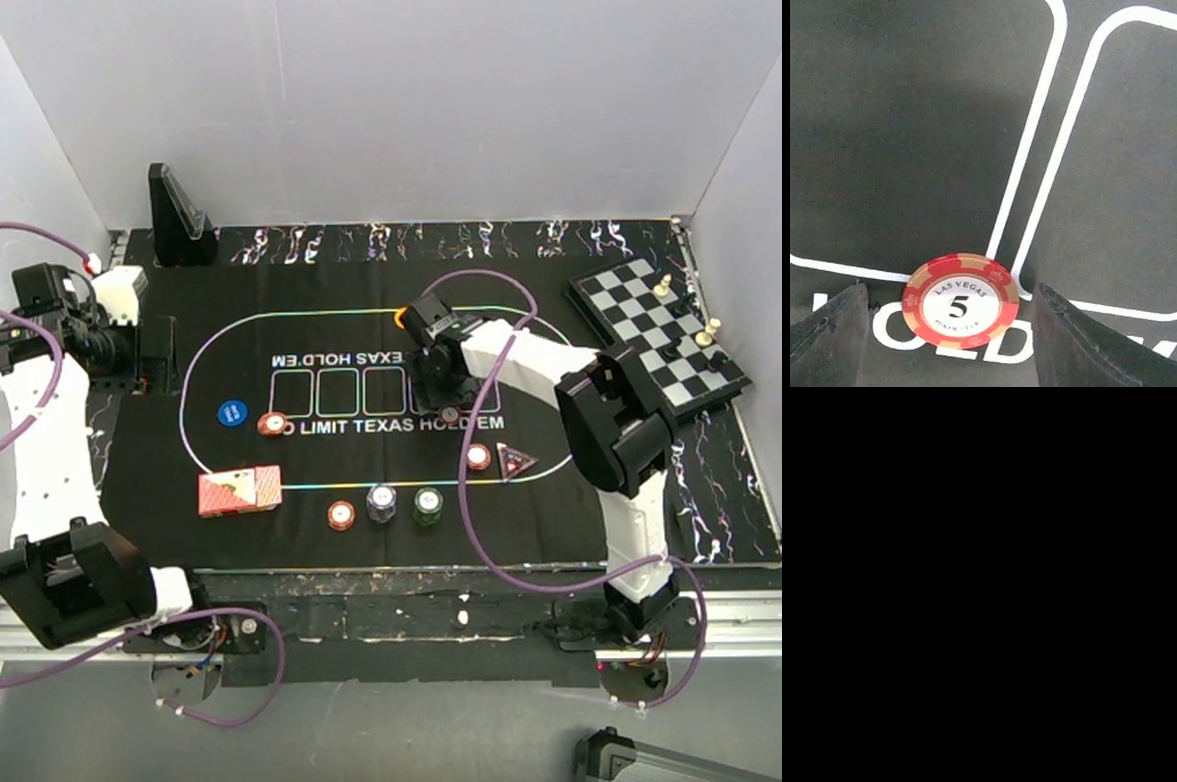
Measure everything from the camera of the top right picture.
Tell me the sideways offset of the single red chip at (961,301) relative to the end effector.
Best guess: 5 mm to the right.
